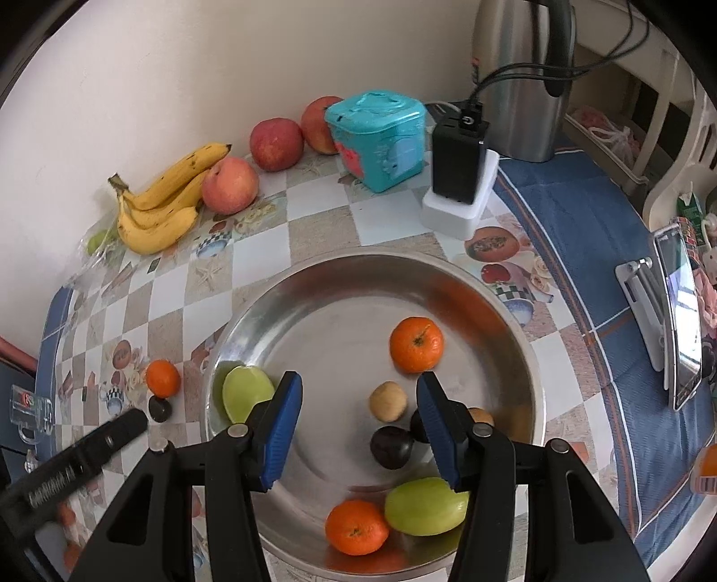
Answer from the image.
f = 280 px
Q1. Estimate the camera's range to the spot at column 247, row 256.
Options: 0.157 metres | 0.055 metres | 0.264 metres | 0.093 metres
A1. 0.264 metres

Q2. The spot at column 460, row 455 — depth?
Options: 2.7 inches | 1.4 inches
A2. 2.7 inches

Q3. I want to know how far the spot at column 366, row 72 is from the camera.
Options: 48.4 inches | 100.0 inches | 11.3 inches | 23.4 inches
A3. 11.3 inches

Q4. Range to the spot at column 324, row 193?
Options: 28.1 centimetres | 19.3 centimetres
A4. 28.1 centimetres

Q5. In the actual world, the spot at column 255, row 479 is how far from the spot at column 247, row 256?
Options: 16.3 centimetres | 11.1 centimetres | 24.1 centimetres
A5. 24.1 centimetres

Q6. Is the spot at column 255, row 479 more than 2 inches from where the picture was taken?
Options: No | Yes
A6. Yes

